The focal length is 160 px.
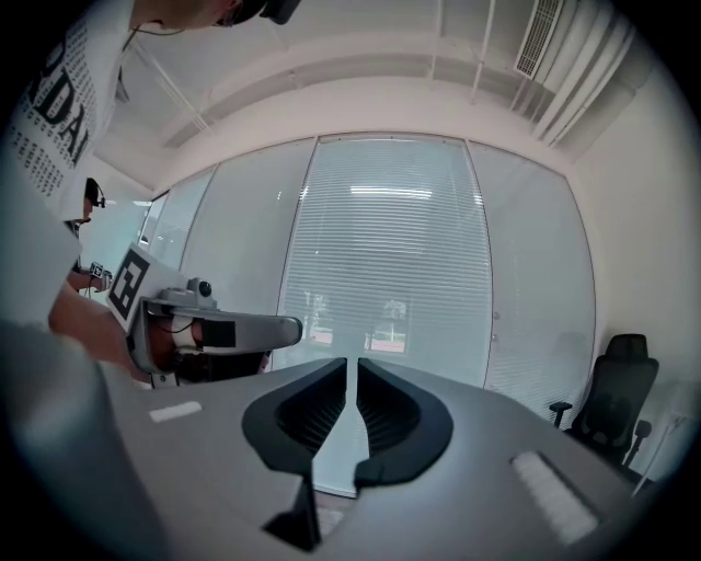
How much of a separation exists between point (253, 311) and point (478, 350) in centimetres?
114.2

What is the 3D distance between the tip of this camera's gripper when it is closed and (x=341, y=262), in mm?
690

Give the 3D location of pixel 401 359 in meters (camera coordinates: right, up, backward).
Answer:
(0.218, -0.367, -0.679)

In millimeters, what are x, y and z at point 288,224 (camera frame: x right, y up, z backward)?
(-348, 293, -844)

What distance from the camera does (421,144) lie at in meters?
0.858

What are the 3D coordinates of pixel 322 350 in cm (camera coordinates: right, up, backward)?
(-13.9, -33.4, -72.2)

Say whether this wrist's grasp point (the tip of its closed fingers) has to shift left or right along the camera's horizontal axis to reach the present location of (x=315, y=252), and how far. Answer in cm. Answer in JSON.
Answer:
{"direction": "left", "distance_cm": 17.5}

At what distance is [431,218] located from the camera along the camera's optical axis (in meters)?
0.773

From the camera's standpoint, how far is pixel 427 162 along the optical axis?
0.829 meters

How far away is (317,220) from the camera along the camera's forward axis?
83.3 centimetres

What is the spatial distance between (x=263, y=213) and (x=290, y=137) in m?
0.660

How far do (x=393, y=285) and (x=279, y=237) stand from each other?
0.641 m

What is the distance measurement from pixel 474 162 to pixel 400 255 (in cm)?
82.7

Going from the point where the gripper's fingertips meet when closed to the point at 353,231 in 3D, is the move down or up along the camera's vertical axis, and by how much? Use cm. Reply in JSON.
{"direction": "up", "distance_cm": 28.2}

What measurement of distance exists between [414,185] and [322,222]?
0.546 meters

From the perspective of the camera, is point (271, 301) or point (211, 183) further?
point (211, 183)

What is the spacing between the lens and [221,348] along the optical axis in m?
0.097

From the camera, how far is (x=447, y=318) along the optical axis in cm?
69.0

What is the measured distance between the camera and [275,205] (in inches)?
34.53

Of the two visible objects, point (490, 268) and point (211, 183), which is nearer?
point (490, 268)

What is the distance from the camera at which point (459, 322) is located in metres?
0.679

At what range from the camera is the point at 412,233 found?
77.1 cm

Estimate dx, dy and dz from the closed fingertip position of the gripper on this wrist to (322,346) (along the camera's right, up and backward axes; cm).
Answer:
(-13.2, -26.5, -61.8)

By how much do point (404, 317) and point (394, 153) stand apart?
0.950 metres

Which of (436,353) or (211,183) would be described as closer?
(436,353)
